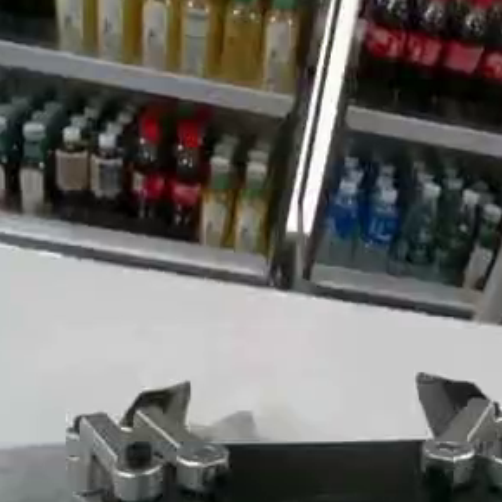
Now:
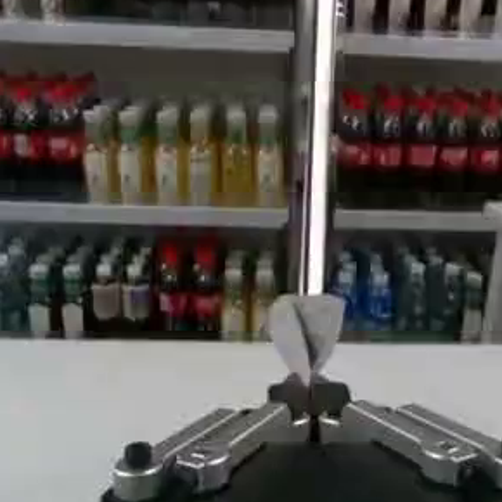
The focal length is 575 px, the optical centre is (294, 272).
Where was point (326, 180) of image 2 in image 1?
[344, 70]
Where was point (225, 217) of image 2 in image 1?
[220, 94]
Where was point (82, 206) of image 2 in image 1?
[51, 53]
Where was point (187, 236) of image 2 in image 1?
[173, 109]
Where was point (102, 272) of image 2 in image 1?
[70, 137]
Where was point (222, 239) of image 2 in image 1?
[213, 119]
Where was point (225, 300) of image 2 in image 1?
[208, 191]
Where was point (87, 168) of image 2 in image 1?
[59, 5]
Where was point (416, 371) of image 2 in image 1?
[424, 362]
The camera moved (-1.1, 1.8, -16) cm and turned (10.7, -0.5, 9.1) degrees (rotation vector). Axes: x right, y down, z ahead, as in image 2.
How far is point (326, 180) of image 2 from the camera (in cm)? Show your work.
Match in image 1: (344, 70)
Lens distortion: small
With the camera's turn undone = (344, 70) rotated by (-10.7, 0.5, -9.1) degrees = (324, 179)
Disparity in x = 324 - 326 = -2 px, too small to triangulate
Depth by eye ≈ 110.7 cm
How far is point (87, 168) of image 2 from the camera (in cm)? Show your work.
Match in image 1: (59, 5)
Lens distortion: small
With the camera's turn undone = (59, 5) rotated by (-10.7, 0.5, -9.1) degrees = (50, 163)
Disparity in x = 50 - 87 = -37 px
Pixels from centre = 50 - 294 = -244 px
Depth = (focal length * move right - pixels from centre * move ahead) / disparity = (575 * (-1.1) - (-244) * (-16)) / (-37) = (-632.5 - 3904) / (-37) = -4536.5 / (-37) = 122.6 cm
